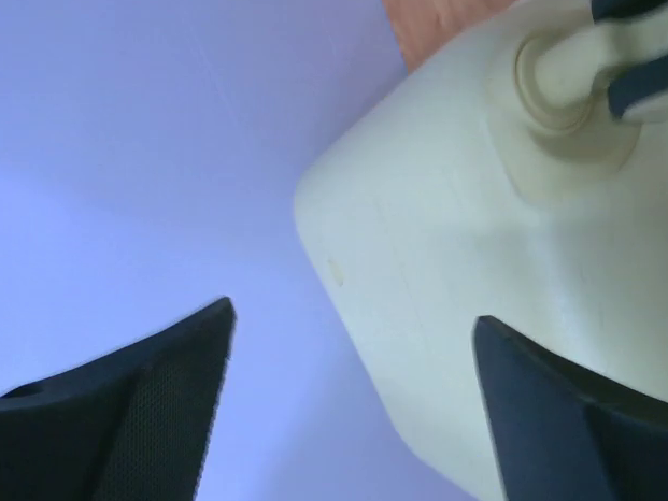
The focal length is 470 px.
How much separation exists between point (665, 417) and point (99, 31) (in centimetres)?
54.8

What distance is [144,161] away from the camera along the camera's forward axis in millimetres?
493

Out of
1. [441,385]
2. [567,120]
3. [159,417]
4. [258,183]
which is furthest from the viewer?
[258,183]

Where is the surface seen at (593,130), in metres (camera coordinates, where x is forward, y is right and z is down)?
(0.193, 0.111, -0.051)

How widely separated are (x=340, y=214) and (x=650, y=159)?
22.8cm

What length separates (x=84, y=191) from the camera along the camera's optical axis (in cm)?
47.3

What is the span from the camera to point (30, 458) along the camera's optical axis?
0.206 feet

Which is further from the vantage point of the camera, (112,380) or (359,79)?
(359,79)

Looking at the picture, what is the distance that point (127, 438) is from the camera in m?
0.090

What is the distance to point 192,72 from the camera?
505 millimetres

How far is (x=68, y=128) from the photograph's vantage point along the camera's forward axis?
1.525 ft

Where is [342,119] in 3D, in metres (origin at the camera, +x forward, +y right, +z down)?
(0.573, 0.011, -0.160)

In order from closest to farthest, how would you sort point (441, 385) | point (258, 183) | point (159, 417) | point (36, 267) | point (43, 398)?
1. point (43, 398)
2. point (159, 417)
3. point (441, 385)
4. point (36, 267)
5. point (258, 183)

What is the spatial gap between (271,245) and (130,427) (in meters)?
0.462

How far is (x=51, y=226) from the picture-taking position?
18.26 inches

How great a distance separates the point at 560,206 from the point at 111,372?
182mm

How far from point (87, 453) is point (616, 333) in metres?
0.205

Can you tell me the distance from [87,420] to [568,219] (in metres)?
0.191

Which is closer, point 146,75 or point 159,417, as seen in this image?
point 159,417

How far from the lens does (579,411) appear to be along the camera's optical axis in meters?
0.078

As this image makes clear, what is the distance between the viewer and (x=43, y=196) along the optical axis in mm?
460

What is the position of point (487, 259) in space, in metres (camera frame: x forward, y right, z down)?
(0.232, 0.078, 0.005)

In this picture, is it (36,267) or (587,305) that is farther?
(36,267)
